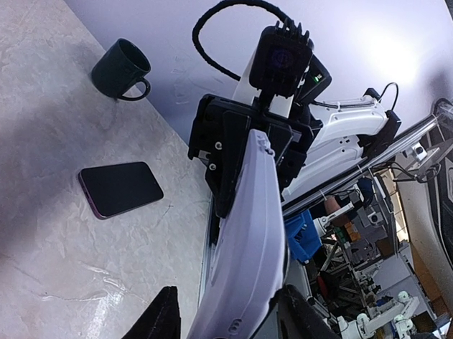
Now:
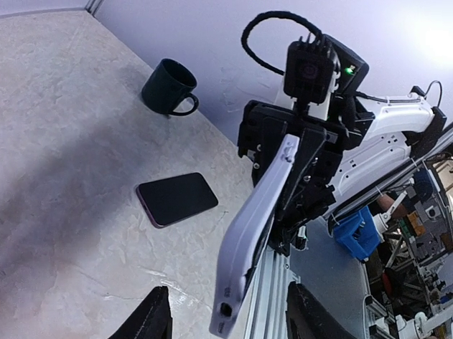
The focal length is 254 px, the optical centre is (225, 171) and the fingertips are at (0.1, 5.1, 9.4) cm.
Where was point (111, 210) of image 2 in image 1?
[50, 195]
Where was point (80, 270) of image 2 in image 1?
[14, 265]
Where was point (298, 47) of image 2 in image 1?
[275, 31]
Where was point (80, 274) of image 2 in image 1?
[15, 269]
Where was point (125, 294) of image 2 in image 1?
[65, 293]
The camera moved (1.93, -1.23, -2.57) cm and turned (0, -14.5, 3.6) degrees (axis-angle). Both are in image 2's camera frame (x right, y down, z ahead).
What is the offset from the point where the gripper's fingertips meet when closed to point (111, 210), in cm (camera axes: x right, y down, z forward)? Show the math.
Match in image 1: (50, 195)
Lens distortion: too large to triangulate
Estimated depth ≈ 29.9 cm
Right of the camera ≈ -14.5 cm
Down from the camera ≈ 4.9 cm
From the fingertips = (right, down, depth) - fingertips = (-14.5, 4.9, 29.9) - (0.1, 5.1, 9.4) = (-14.6, -0.2, 20.5) cm
Would closing now pinch that exact spot? no
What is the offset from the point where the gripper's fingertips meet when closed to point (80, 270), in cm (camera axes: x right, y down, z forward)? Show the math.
Match in image 1: (14, 265)
Lens distortion: too large to triangulate
Estimated depth ≈ 22.4 cm
Right of the camera ≈ -15.4 cm
Down from the camera ≈ 10.4 cm
From the fingertips = (right, down, depth) - fingertips = (-15.4, 10.4, 22.4) - (0.1, 5.1, 9.4) = (-15.5, 5.3, 13.0) cm
Would closing now pinch that exact spot? no
